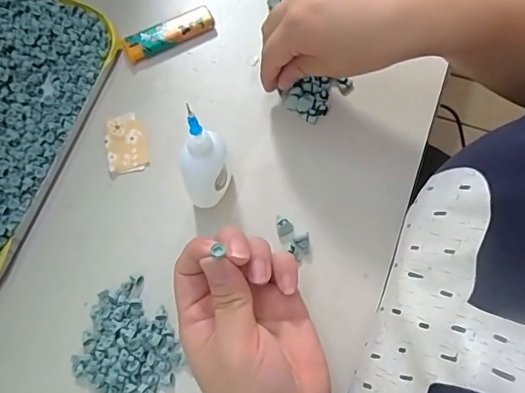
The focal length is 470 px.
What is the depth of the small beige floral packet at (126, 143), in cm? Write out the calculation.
Edge pixels: (128, 112), (127, 172)
Actual size: about 4.7 cm
Size in pixels = sqrt((128 - 127)^2 + (172 - 112)^2) = 60 px
Distance from the camera = focal length * actual size / size in pixels = 470 * 4.7 / 60 = 36.8 cm
